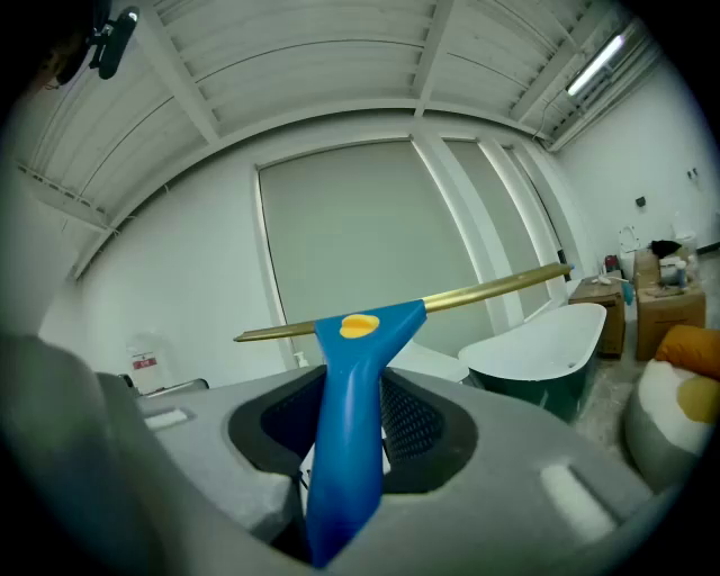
Which object has the greater depth, the spot at (326, 305) or the spot at (410, 136)?
=> spot at (410, 136)
Depth estimate for the spot at (408, 257), please. In m, please.
=> 1.22
Estimate the real-world distance between the spot at (410, 136) and the spot at (340, 138). In m, please.
=> 0.70
Could you check if the spot at (480, 266) is closer to the camera than 0.5 m? (Y/N)
=> N
